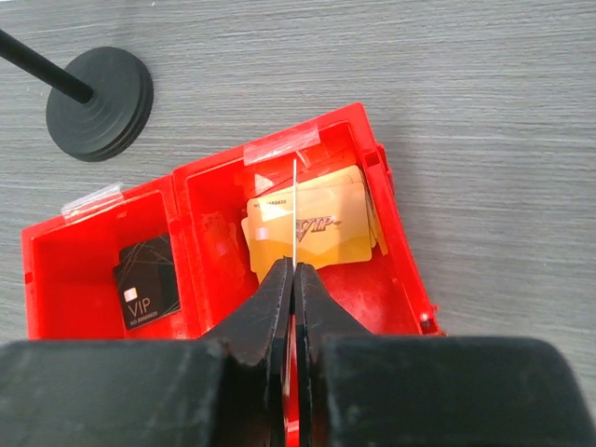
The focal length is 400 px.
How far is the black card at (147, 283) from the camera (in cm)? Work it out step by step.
True span ≈ 6.1 cm
Edges: (139, 243), (154, 318)
Apparent span = √((154 - 139)² + (318 - 243)²) = 76 px
Depth = focal length × true span / apparent span = 400 × 6.1 / 76 = 32.1 cm
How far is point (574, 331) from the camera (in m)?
0.24
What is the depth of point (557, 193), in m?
0.26
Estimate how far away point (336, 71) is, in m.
0.32
